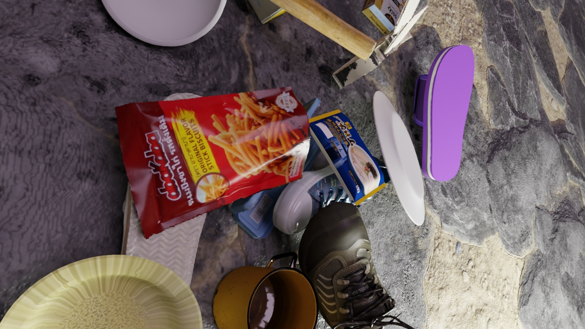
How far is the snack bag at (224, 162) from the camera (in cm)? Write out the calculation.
Edges: (126, 174), (309, 125)
True size across the line of sight ≈ 21.5 cm
Apparent size = √((309 - 126)² + (174 - 125)²) = 189 px
Focal length ≈ 420 px
Distance from the camera = focal length · true size / apparent size = 420 · 21.5 / 189 = 47.8 cm
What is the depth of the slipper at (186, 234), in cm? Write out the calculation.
Edges: (192, 93), (154, 261)
True size across the line of sight ≈ 20.1 cm
Apparent size = √((192 - 154)² + (261 - 93)²) = 172 px
Distance from the camera = focal length · true size / apparent size = 420 · 20.1 / 172 = 49.1 cm
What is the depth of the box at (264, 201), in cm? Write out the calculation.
Edges: (320, 101), (234, 220)
True size across the line of sight ≈ 20.8 cm
Apparent size = √((320 - 234)² + (220 - 101)²) = 147 px
Distance from the camera = focal length · true size / apparent size = 420 · 20.8 / 147 = 59.4 cm
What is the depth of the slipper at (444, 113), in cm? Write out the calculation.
Edges: (453, 45), (432, 179)
True size across the line of sight ≈ 27.8 cm
Apparent size = √((453 - 432)² + (179 - 45)²) = 136 px
Distance from the camera = focal length · true size / apparent size = 420 · 27.8 / 136 = 85.9 cm
